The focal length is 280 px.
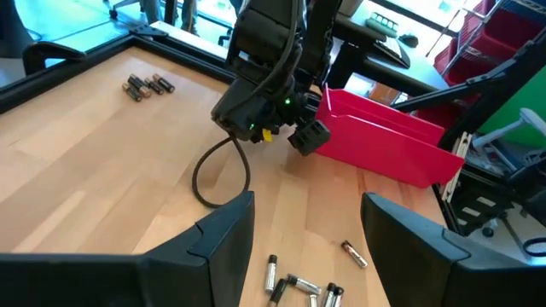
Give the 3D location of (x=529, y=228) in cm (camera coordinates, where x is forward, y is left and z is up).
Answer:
(207.8, -192.7, -54.5)

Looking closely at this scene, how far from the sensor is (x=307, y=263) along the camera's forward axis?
0.349 meters

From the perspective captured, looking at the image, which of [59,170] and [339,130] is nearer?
[59,170]

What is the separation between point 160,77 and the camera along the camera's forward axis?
52.2cm

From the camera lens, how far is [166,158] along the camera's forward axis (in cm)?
39.6

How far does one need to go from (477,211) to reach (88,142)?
831 mm

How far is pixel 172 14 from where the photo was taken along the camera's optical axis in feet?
6.301

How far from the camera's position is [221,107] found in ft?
1.128

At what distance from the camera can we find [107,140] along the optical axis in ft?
1.254

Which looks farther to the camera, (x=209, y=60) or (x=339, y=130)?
(x=209, y=60)

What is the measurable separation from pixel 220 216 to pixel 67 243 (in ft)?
0.915

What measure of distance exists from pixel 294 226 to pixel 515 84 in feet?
1.594

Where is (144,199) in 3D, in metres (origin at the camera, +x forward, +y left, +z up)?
(0.336, 0.160, -0.053)

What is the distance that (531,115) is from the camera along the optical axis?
5.315ft

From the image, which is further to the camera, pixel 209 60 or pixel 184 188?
pixel 209 60

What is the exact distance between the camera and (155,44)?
0.586 metres

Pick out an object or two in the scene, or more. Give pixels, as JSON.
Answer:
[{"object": "dark cable", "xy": [194, 174]}]

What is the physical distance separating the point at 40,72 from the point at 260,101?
0.338m
